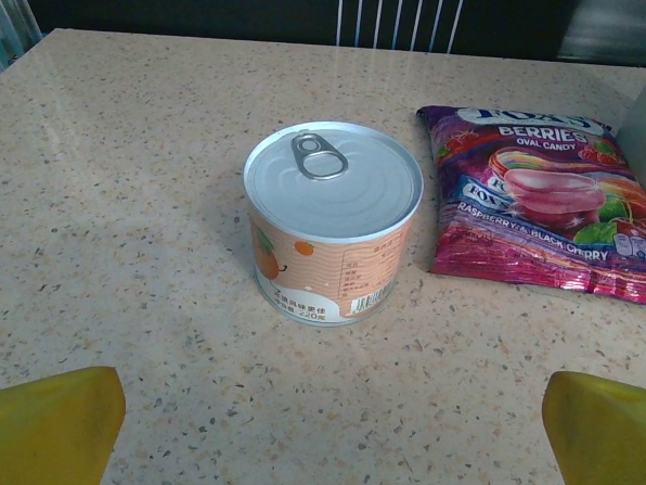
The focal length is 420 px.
What depth does the camera see the surface at [195, 231] at?
Roughly 0.237m from the viewpoint.
What depth does the camera see the berry candy packet at [553, 202] at?
Roughly 0.232m from the viewpoint.
What depth does the camera see the surface at [170, 280] at?
Roughly 0.213m from the viewpoint.
What depth does the camera see the pull-tab tin at [334, 219] at?
Roughly 0.163m from the viewpoint.
What depth does the camera see the surface at [234, 273] at?
Roughly 0.218m from the viewpoint.
